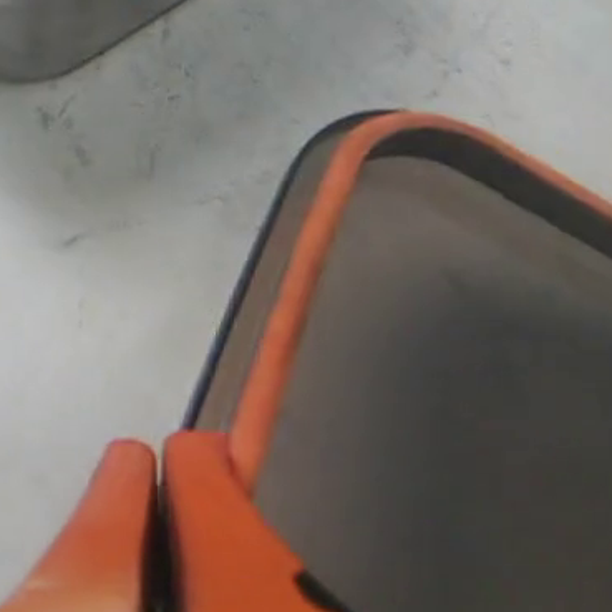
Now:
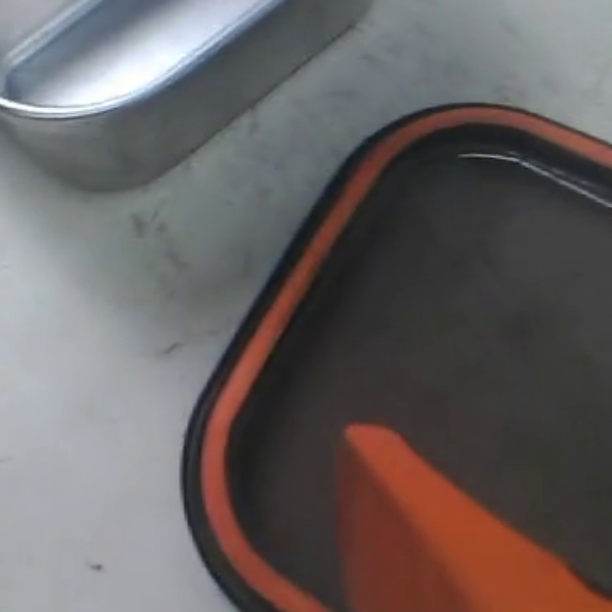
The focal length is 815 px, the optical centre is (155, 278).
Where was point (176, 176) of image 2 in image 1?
[86, 75]
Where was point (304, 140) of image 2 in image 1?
[214, 52]
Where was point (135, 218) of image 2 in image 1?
[41, 111]
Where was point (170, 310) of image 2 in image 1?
[71, 204]
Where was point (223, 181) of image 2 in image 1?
[132, 84]
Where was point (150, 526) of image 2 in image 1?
[39, 408]
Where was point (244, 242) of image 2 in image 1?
[150, 145]
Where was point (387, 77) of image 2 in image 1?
[296, 0]
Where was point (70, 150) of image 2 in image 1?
out of view
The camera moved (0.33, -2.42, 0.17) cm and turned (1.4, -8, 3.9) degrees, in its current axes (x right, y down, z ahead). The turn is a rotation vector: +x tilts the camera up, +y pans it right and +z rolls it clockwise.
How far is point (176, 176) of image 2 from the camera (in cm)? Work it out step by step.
In image 1: (86, 75)
Lens distortion: small
Without the rotation = (86, 75) rotated by (-1.4, 8, -3.9) degrees = (187, 98)
Shift in y = 98 - 176 = -78 px
Pixels from centre = 98 - 278 = -180 px
Depth = (focal length * move down - pixels from centre * move ahead) / shift = (815 * (-2.42) - (-180) * 0.17) / (-78) = (-1972.3 - (-30.6)) / (-78) = -1941.7 / (-78) = 24.9 cm
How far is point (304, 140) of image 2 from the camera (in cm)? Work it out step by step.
In image 1: (214, 52)
Lens distortion: small
Without the rotation = (214, 52) rotated by (-1.4, 8, -3.9) degrees = (314, 62)
Shift in y = 62 - 140 = -78 px
Pixels from centre = 62 - 278 = -216 px
Depth = (focal length * move down - pixels from centre * move ahead) / shift = (815 * (-2.42) - (-216) * 0.17) / (-78) = (-1972.3 - (-36.72)) / (-78) = -1935.58 / (-78) = 24.8 cm
